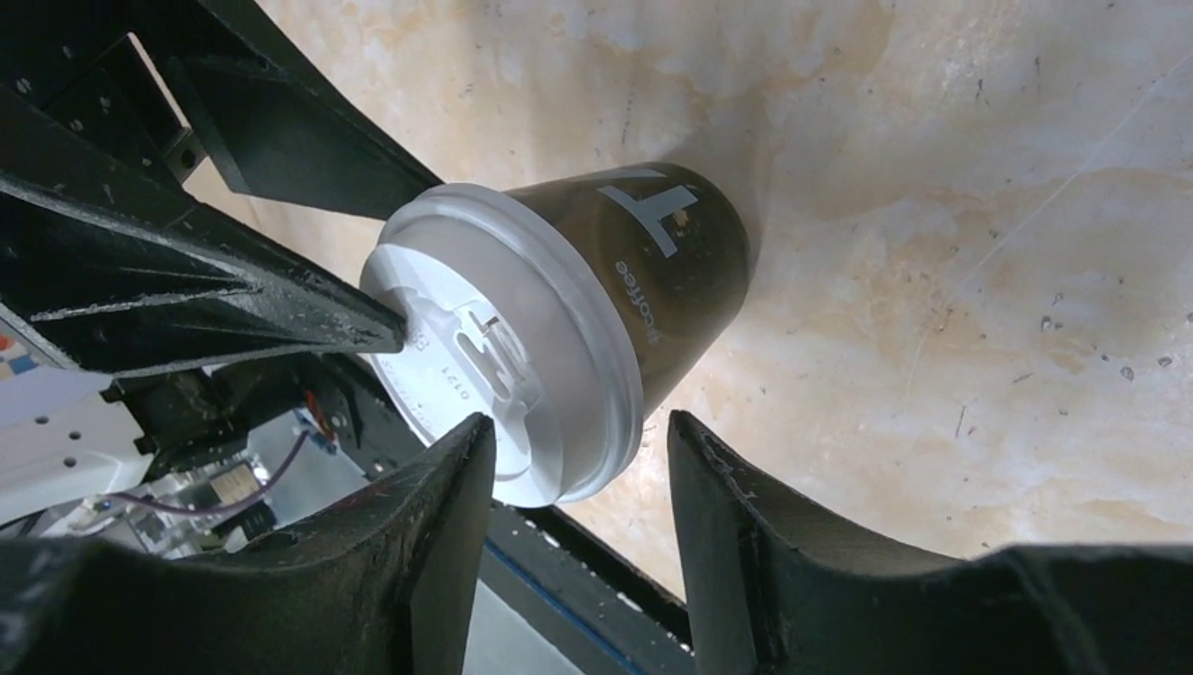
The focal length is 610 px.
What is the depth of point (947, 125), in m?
0.153
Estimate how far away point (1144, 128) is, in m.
0.129
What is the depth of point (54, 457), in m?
0.404
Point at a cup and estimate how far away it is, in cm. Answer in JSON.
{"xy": [564, 281], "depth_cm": 12.9}
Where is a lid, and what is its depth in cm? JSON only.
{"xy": [515, 355], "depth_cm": 12.9}
